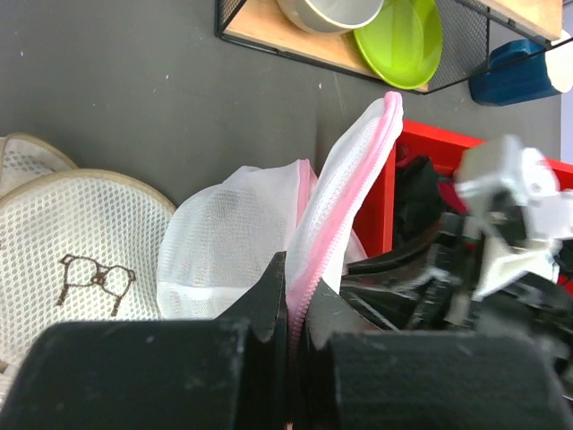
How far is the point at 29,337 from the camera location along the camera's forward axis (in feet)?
0.789

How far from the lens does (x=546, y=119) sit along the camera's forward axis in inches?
26.14

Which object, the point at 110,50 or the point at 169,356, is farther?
the point at 110,50

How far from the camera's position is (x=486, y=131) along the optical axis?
0.563 m

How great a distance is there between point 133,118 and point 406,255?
0.818 feet

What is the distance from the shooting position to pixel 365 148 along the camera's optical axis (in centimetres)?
10.7

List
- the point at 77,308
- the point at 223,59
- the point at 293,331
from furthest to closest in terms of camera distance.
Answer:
the point at 223,59 → the point at 77,308 → the point at 293,331

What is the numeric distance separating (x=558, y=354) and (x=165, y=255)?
0.275 m

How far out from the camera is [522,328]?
0.197m

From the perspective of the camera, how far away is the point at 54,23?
10.67 inches

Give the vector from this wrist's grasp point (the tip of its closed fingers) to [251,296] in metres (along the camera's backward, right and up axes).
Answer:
(0.054, -0.012, -0.003)

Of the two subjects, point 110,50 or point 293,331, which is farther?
point 110,50

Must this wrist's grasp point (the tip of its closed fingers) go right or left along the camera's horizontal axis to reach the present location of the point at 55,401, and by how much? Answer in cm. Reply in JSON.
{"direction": "left", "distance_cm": 2.1}

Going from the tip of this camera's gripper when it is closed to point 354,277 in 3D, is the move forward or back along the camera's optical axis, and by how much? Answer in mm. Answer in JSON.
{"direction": "forward", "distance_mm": 110}

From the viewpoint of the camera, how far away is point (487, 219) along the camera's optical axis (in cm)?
16.8

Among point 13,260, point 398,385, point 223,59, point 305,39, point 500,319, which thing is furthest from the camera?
point 305,39

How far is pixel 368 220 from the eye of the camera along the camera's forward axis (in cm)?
37.4

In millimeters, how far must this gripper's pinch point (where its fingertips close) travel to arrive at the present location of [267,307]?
62

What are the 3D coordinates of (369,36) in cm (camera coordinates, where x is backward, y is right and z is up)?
(-40.3, 9.1, 20.8)

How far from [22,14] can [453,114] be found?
0.515 meters

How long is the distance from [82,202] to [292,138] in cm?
21.2

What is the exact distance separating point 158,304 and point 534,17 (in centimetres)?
41.4

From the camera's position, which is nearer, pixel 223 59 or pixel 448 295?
pixel 448 295

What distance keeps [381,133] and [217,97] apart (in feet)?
0.870

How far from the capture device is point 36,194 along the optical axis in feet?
0.790

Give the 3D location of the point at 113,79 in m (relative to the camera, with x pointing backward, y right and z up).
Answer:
(-0.292, -0.150, 0.115)

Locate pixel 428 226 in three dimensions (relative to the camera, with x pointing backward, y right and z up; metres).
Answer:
(-0.377, 0.148, -0.011)
